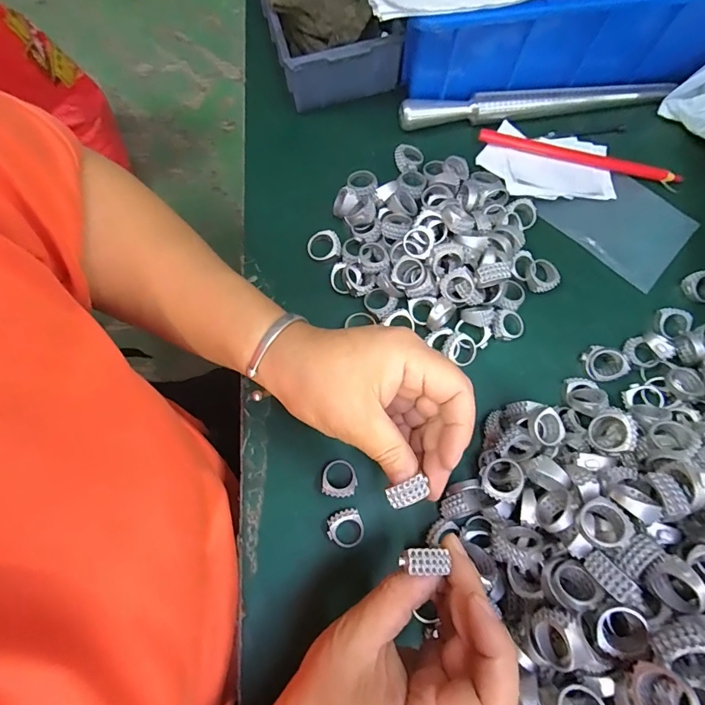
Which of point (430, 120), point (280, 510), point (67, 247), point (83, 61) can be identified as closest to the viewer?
point (67, 247)

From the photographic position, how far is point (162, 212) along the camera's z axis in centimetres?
25.0

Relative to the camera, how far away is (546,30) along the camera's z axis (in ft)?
0.972

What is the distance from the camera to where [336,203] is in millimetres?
325

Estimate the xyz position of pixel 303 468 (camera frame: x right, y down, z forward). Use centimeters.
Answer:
(-3.3, 7.9, 28.4)

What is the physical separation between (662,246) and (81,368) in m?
0.399

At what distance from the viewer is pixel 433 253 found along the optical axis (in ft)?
0.936

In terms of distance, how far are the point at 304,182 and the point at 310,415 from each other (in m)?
0.217

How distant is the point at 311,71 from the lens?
31.4cm

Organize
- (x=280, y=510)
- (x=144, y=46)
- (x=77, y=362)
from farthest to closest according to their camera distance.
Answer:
(x=144, y=46) → (x=280, y=510) → (x=77, y=362)

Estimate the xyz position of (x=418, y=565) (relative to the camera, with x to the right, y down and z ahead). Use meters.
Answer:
(0.032, 0.103, 0.202)

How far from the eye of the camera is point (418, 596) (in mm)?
199

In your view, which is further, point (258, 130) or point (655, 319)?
point (258, 130)

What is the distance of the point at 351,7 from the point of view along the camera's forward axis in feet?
1.041

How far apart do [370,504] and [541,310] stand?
190mm

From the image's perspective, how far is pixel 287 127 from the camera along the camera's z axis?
1.191 ft

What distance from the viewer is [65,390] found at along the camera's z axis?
0.169 m

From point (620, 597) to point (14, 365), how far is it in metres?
0.274

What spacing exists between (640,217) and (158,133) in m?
1.395

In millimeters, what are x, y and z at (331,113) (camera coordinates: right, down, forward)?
(-18, -206, 361)

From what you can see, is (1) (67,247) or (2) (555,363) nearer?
(1) (67,247)

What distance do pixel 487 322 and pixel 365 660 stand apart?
21.4 cm

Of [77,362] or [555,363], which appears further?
[555,363]
